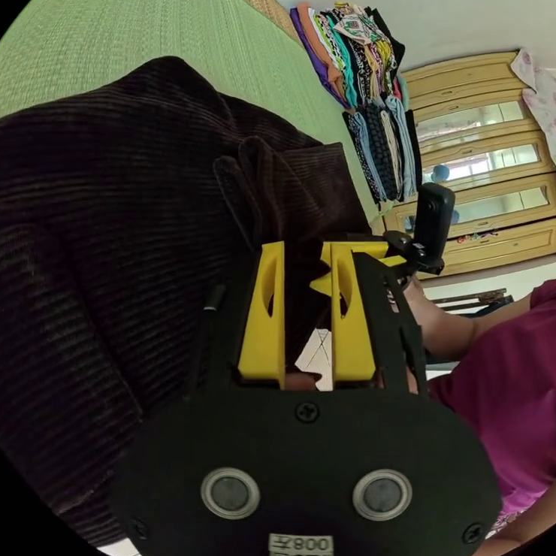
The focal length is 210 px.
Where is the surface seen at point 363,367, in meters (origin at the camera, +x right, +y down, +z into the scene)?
(0.027, 0.030, 0.064)

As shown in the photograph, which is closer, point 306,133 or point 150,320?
point 150,320

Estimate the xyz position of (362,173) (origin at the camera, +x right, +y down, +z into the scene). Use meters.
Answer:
(0.398, -0.500, 0.875)

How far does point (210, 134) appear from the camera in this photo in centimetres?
19.6

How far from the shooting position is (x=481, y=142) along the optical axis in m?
1.05

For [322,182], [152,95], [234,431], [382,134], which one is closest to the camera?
[234,431]

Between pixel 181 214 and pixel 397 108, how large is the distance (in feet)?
3.35

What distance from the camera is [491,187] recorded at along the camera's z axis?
3.909 feet

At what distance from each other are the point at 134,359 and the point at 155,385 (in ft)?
0.08

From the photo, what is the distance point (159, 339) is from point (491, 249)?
253.8 centimetres

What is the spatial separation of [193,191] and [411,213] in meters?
2.21

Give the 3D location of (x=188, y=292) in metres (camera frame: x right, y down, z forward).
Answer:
(-0.079, 0.014, 0.180)

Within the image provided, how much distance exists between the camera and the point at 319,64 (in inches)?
23.33

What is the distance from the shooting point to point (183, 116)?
166 mm

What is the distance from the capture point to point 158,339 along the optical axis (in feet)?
0.49

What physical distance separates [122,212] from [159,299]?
73 millimetres

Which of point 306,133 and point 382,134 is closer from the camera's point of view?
point 306,133

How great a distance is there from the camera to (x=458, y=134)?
115.9cm

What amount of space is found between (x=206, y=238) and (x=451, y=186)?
2263 millimetres

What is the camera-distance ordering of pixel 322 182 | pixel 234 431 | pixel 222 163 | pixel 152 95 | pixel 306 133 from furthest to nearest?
1. pixel 306 133
2. pixel 322 182
3. pixel 222 163
4. pixel 152 95
5. pixel 234 431

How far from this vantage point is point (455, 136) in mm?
1188

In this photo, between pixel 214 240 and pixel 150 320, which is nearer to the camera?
pixel 150 320

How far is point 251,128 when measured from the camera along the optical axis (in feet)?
0.81
